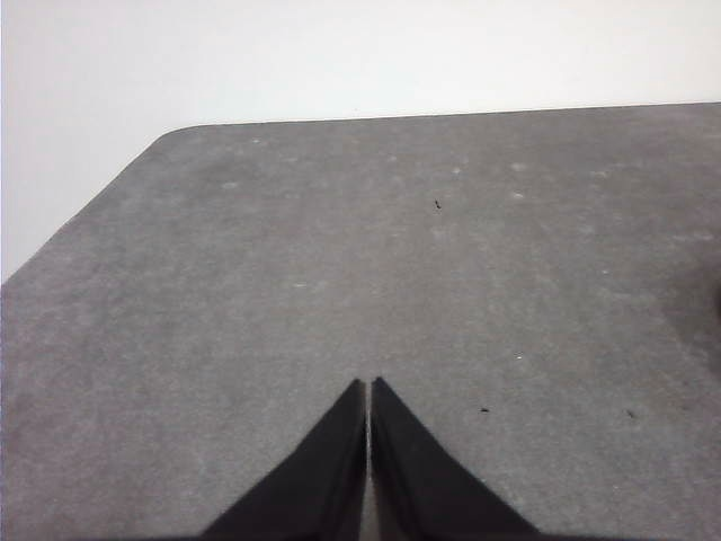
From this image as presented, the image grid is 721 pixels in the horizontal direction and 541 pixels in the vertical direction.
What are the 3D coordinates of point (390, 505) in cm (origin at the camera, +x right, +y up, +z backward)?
(0.4, -4.3, -9.4)

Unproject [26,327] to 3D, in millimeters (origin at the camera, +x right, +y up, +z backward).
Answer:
(-226, -37, -339)

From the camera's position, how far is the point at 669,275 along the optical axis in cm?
35.9

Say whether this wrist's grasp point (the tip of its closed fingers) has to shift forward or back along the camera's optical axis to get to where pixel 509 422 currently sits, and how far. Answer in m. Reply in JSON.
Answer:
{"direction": "forward", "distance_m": 0.135}

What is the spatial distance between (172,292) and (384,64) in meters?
0.43

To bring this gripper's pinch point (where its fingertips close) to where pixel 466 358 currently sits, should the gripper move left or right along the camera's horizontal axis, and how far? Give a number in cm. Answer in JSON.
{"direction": "right", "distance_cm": 5.6}

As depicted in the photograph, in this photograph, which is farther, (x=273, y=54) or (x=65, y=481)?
(x=273, y=54)

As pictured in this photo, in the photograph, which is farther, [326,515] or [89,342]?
[89,342]

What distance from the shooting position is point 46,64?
645mm

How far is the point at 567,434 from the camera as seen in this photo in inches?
9.84

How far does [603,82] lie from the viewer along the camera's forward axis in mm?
673

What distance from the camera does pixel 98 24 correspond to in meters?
0.62

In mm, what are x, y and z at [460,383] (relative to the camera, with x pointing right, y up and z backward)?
(50, -62, -281)

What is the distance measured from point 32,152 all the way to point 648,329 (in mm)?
766

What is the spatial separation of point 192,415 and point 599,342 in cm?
23.5

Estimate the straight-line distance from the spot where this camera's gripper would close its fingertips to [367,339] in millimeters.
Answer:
191

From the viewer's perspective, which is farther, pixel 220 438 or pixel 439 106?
pixel 439 106

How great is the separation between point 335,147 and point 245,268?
27.2 centimetres

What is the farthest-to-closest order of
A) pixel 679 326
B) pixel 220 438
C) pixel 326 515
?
pixel 679 326 > pixel 220 438 > pixel 326 515

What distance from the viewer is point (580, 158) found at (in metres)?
0.54

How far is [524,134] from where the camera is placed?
2.021ft

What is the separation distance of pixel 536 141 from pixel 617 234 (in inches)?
8.77

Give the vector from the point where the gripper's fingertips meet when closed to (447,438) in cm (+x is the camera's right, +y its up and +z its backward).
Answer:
(3.7, -5.3, -12.8)

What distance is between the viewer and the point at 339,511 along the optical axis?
8.4 centimetres

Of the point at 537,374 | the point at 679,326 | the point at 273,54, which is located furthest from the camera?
the point at 273,54

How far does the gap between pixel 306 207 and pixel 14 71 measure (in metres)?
0.47

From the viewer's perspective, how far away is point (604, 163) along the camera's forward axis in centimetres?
53.0
